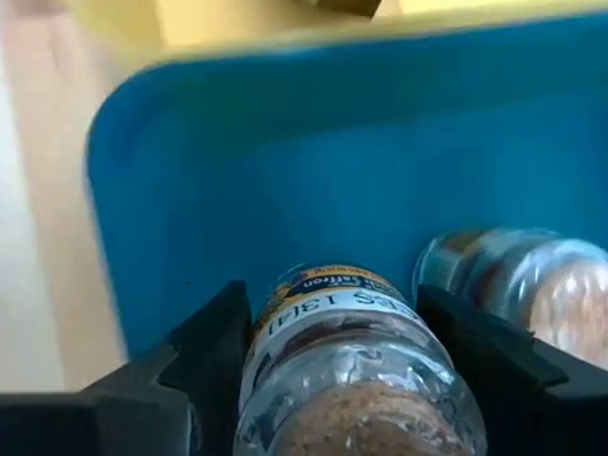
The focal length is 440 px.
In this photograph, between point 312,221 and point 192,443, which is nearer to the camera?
point 192,443

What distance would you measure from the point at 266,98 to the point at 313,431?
11.2 centimetres

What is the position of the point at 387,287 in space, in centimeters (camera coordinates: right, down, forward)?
(1.8, 1.3, 9.7)

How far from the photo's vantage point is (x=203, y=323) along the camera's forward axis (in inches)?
3.14

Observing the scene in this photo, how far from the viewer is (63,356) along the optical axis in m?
0.148

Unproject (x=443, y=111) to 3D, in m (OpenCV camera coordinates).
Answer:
(0.051, -0.042, 0.159)

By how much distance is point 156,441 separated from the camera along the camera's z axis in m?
0.051

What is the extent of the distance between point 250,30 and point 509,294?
0.116 m

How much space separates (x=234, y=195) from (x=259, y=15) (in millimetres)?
62

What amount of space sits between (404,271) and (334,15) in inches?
3.65

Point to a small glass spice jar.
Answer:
[349, 368]

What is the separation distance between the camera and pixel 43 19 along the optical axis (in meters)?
0.141

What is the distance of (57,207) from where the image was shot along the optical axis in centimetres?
14.5

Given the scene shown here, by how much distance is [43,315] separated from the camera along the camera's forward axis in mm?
146

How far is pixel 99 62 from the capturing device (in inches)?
5.69

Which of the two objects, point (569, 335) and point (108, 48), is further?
point (108, 48)

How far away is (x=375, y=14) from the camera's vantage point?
150 mm

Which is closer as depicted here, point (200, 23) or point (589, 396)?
point (589, 396)
